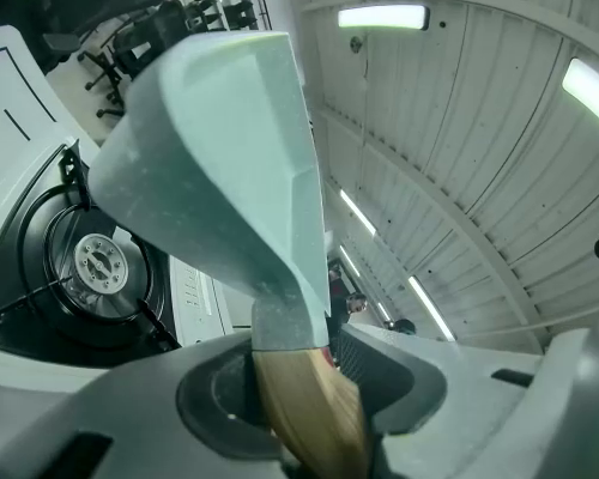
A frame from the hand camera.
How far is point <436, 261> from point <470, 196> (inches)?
Just about 47.0 inches.
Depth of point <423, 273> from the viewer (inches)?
I'd say 105.4 inches.
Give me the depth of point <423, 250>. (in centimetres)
Close to 245.2 centimetres.
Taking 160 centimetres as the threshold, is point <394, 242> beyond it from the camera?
Yes
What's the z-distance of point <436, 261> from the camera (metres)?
About 2.239 metres.
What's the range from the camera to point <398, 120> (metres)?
Close to 1.769 metres.
